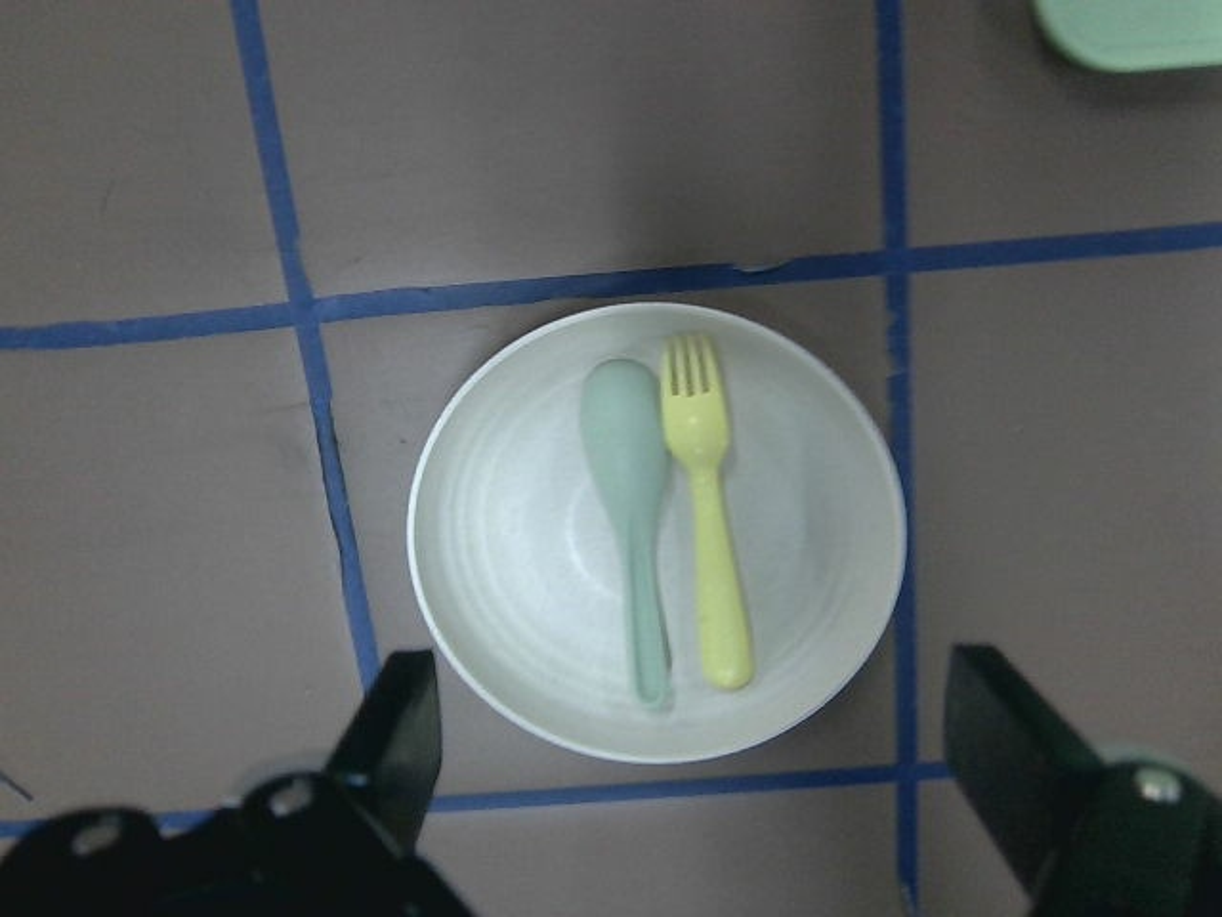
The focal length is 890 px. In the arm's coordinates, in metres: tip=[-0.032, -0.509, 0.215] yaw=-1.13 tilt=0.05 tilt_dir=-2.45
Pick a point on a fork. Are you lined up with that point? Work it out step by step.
Fork: pixel (694, 400)
Going straight down, the gripper lands at: (660, 425)
Offset right in the image: about 0.013 m
Offset up in the image: about 0.011 m
Image right, in the arm's axes = (cos(yaw), sin(yaw)) = (cos(-1.13), sin(-1.13)) = (0.427, -0.904)
Image up, in the arm's axes = (-sin(yaw), cos(yaw)) = (0.904, 0.427)
Move = offset right * image right + offset up * image up = 0.013 * (0.427, -0.904) + 0.011 * (0.904, 0.427) = (0.015, -0.007) m
Goal = tip + move = (-0.032, -0.509) + (0.015, -0.007) = (-0.017, -0.516) m
Length of the move = sqrt(0.015^2 + (-0.007)^2) = 0.017 m
Lined up (within 0.02 m)? 0.017 < 0.02, so yes
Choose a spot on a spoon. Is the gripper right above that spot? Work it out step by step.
Spoon: pixel (621, 425)
Going straight down, the gripper lands at: (660, 425)
Offset right in the image: about -0.015 m
Offset up in the image: about -0.002 m
Image right, in the arm's axes = (cos(yaw), sin(yaw)) = (cos(-1.13), sin(-1.13)) = (0.427, -0.904)
Image up, in the arm's axes = (-sin(yaw), cos(yaw)) = (0.904, 0.427)
Move = offset right * image right + offset up * image up = -0.015 * (0.427, -0.904) + (-0.002) * (0.904, 0.427) = (-0.008, 0.013) m
Goal = tip + move = (-0.032, -0.509) + (-0.008, 0.013) = (-0.040, -0.496) m
Length of the move = sqrt((-0.008)^2 + 0.013^2) = 0.015 m
Lined up (within 0.02 m)? 0.015 < 0.02, so yes
